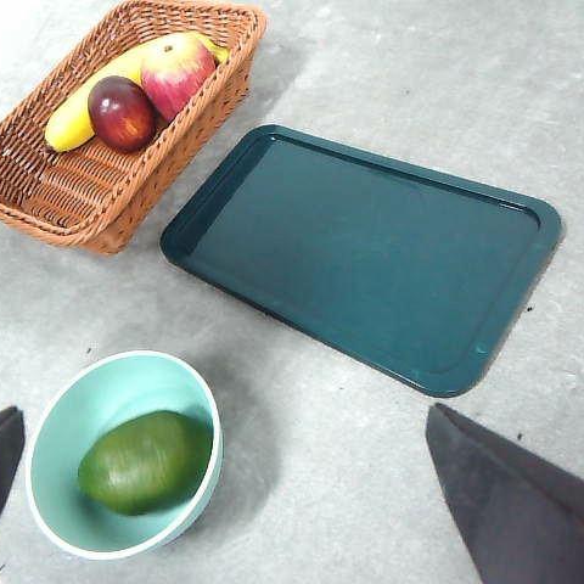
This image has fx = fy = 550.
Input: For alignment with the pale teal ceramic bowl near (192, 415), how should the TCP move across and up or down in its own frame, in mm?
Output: left 21 mm, then down 130 mm
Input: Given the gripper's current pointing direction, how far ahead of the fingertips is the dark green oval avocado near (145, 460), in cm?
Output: about 14.8 cm
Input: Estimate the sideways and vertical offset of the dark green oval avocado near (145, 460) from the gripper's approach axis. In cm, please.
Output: left 4.5 cm, then down 12.8 cm
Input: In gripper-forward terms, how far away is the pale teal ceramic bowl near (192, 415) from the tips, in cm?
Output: about 19.5 cm
